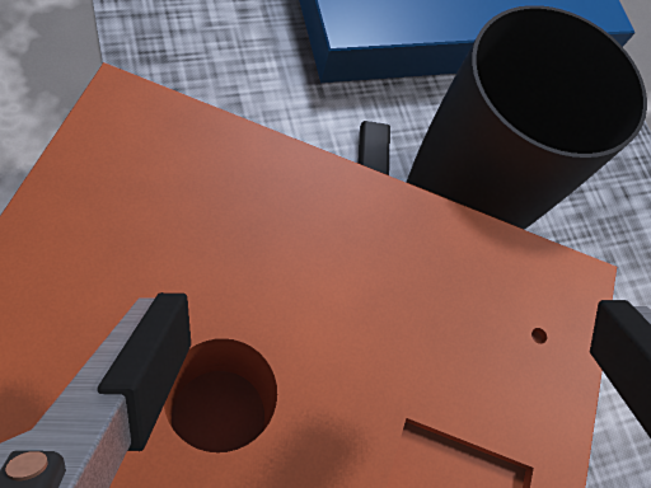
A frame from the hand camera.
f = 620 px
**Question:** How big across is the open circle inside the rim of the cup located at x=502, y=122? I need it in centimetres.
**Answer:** 6

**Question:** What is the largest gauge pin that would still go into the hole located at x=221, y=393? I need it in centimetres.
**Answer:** 3

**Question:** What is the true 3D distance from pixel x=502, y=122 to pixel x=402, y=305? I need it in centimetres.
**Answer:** 6

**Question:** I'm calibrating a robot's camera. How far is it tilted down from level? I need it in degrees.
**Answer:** 64

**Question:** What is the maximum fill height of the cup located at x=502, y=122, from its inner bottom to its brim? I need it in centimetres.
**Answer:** 8

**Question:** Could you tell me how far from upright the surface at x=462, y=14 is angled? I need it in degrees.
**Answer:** 90

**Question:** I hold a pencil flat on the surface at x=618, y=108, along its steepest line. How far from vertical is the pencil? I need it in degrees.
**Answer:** 0

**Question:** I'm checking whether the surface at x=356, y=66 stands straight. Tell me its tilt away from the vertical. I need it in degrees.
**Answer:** 0

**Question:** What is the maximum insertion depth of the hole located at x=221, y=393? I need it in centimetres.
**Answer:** 4

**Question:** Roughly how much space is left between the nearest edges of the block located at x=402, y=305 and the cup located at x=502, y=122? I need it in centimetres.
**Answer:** 1

